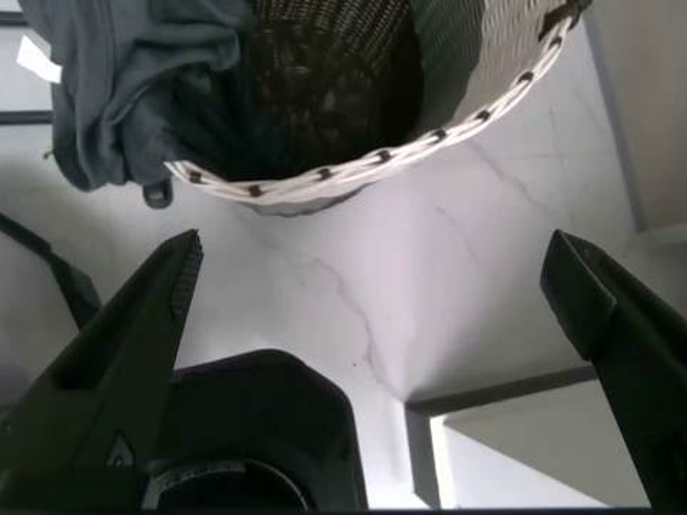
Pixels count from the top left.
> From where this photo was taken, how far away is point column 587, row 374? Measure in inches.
That's 32.2 inches.
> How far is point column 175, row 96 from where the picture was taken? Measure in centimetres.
29.0 centimetres or so.
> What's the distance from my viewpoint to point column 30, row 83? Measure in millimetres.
Roughly 628 millimetres from the viewpoint.
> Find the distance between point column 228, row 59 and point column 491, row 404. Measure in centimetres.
Roughly 62.7 centimetres in a straight line.
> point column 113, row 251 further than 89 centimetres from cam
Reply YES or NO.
NO
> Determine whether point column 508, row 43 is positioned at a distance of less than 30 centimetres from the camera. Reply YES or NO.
NO
